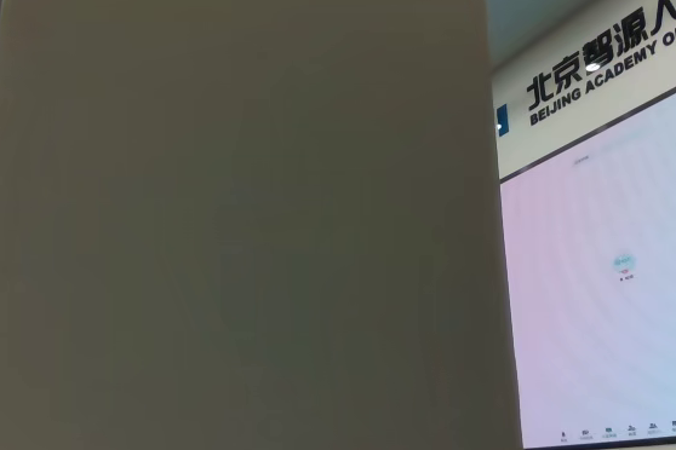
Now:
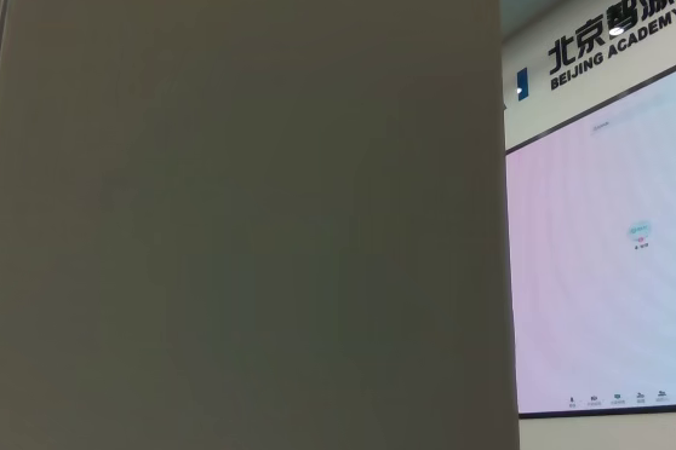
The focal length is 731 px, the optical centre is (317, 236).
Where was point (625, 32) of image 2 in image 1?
[602, 67]
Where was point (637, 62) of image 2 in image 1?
[615, 96]
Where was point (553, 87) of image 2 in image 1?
[532, 123]
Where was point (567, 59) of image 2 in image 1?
[545, 95]
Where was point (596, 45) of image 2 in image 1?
[573, 81]
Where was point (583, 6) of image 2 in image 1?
[558, 44]
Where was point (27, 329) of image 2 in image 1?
[16, 376]
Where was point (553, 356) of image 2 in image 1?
[543, 390]
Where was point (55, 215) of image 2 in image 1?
[45, 256]
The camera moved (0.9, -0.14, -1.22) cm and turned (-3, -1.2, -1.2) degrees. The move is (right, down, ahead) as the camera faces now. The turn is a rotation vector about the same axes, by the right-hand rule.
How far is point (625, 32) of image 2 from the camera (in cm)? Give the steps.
Match in image 1: (602, 67)
Lens distortion: small
Without the rotation = (602, 67) rotated by (3, 1.2, 1.2) degrees = (628, 31)
Parallax in x = 628 - 625 = 3 px, too small to triangulate
Estimated depth ≈ 566.0 cm
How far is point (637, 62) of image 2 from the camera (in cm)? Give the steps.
Match in image 1: (615, 96)
Lens distortion: small
Without the rotation = (615, 96) rotated by (3, 1.2, 1.2) degrees = (640, 61)
Parallax in x = 640 - 637 = 3 px, too small to triangulate
Estimated depth ≈ 551.1 cm
